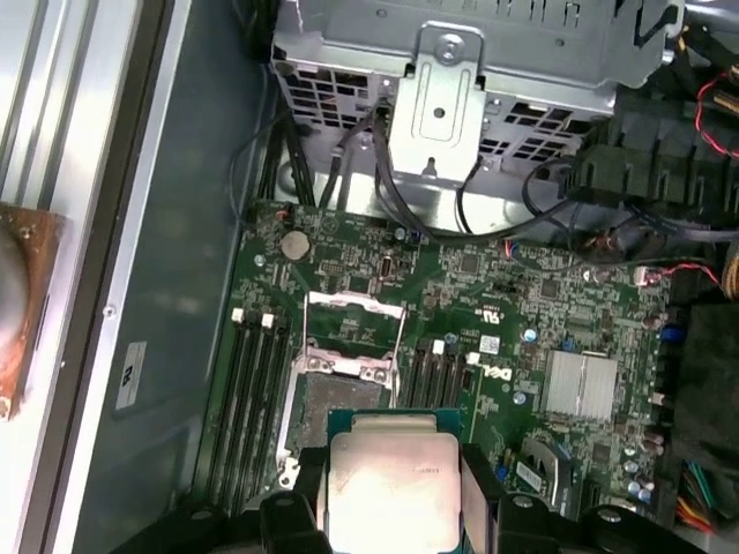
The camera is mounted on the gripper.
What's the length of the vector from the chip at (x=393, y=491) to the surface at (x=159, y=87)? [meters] 0.173
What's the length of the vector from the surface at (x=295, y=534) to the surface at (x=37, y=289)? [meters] 0.339
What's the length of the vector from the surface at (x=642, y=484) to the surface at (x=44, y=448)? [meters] 0.342
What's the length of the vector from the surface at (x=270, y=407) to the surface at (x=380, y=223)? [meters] 0.148
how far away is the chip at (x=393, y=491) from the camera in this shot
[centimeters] 14.6
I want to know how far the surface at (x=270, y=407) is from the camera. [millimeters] 312
